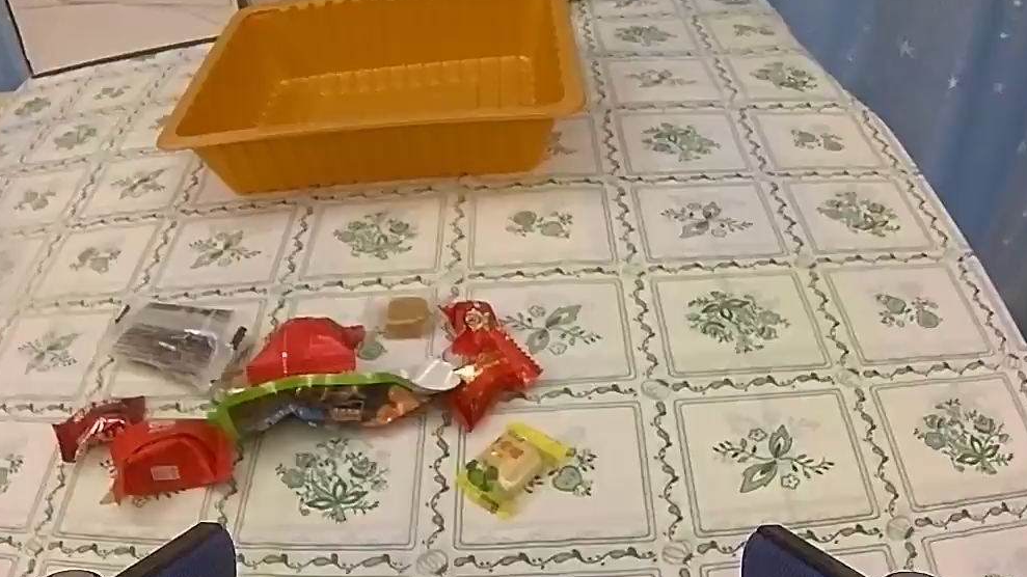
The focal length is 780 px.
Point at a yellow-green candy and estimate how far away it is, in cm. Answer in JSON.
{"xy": [510, 464], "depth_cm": 32.9}
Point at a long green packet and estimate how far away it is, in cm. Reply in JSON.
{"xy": [326, 404], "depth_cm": 34.8}
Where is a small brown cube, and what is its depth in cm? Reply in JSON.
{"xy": [404, 319], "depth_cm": 40.0}
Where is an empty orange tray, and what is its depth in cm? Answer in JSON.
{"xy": [378, 147], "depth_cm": 46.6}
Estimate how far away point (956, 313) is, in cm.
37.5
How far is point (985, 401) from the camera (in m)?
0.334
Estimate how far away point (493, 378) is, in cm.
35.7
